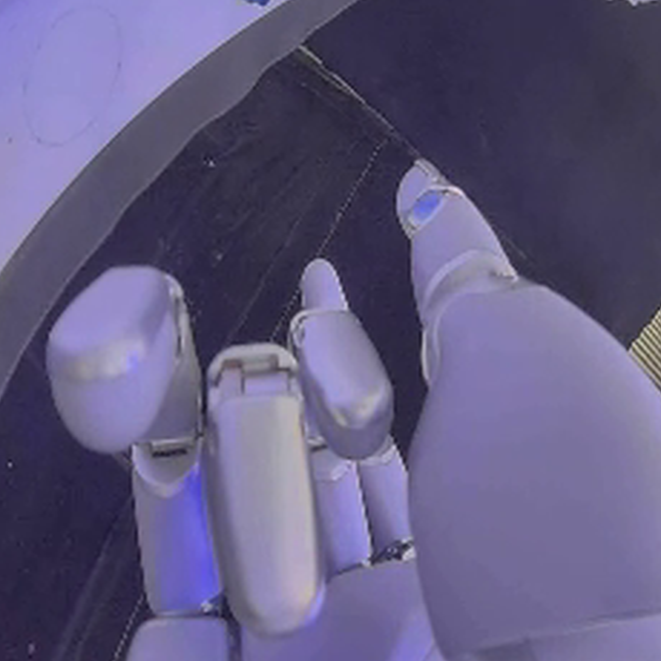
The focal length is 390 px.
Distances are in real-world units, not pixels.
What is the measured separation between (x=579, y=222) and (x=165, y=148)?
37.92 inches

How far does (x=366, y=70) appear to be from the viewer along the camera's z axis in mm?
854

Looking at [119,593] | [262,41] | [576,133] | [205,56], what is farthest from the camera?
[576,133]

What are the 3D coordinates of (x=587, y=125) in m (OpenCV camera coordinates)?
(0.604, -0.414, 0.744)

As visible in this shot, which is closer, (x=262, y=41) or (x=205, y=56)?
(x=205, y=56)

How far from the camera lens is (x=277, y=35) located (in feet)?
1.141

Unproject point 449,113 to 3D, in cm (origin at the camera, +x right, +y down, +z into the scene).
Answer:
(26.9, -42.2, 84.2)

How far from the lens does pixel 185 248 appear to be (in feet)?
2.453

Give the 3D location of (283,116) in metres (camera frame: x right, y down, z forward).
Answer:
(-0.120, -0.379, 0.829)

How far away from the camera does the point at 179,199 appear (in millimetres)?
740

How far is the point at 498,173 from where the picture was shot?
867mm

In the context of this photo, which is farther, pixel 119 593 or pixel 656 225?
pixel 656 225

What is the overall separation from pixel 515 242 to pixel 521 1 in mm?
494

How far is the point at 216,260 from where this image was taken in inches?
30.36

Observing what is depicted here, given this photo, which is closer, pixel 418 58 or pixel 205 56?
pixel 205 56

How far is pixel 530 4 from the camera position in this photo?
2.204 feet

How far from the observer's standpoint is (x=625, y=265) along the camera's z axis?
858mm

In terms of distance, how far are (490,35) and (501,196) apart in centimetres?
32.6

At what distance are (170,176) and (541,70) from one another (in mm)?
831

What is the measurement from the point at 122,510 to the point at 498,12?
1.122m

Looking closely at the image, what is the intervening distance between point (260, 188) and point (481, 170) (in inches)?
20.85

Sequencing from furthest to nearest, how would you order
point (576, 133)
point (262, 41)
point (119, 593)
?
point (576, 133) → point (119, 593) → point (262, 41)

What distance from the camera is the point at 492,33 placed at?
0.730m
